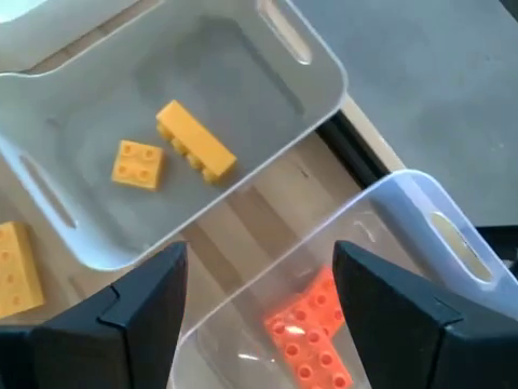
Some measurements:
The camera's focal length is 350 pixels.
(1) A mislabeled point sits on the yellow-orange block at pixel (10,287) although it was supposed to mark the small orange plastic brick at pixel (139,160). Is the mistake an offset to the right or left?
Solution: Left
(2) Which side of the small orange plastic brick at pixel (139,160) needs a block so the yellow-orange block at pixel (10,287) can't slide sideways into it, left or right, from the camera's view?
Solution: Left
